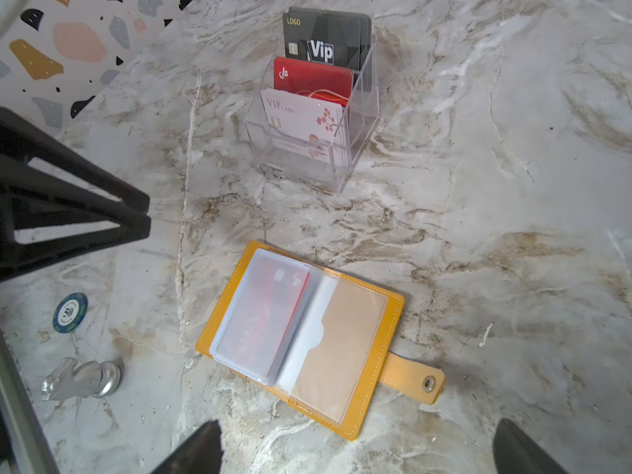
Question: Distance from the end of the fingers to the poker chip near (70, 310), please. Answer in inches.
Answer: It's 14.8 inches.

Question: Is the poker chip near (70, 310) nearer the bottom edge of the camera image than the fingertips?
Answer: No.

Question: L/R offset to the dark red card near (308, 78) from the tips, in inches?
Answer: 1.6 inches left, approximately.

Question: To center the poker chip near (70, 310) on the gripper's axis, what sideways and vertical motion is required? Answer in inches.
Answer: Move the gripper 11.8 inches left and 3.9 inches down.

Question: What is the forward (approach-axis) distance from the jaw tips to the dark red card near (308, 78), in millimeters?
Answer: Around 260 millimeters to go.

